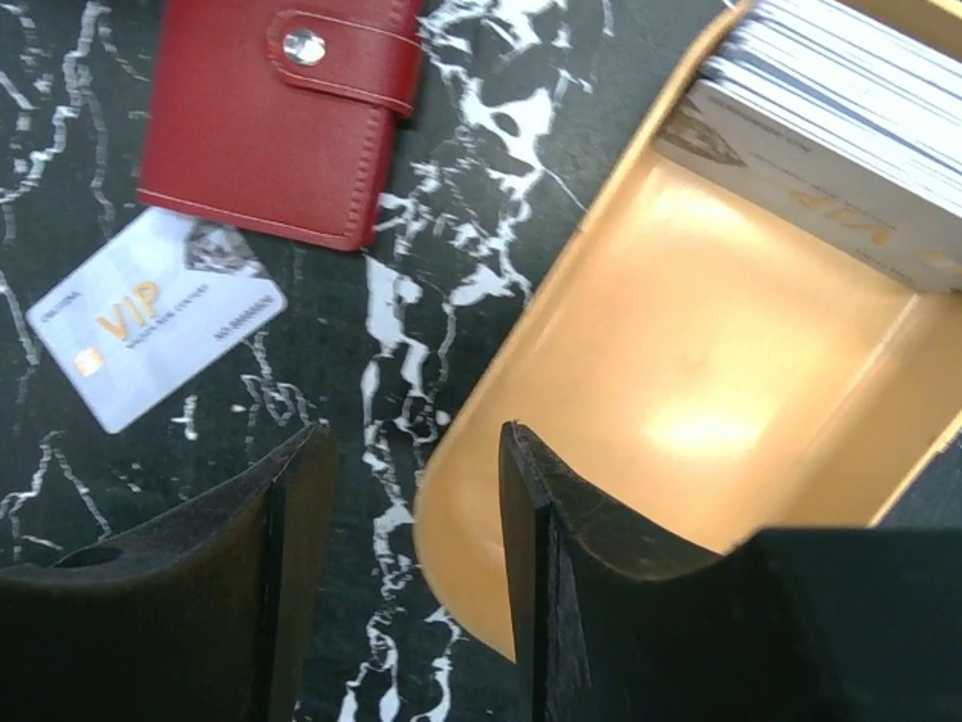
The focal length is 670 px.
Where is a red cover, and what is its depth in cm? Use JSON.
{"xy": [271, 126], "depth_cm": 19.0}
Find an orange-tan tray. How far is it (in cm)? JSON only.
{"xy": [748, 384], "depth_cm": 19.7}
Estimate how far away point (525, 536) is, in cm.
10.2
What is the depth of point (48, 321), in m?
0.237
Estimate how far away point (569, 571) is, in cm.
6.9
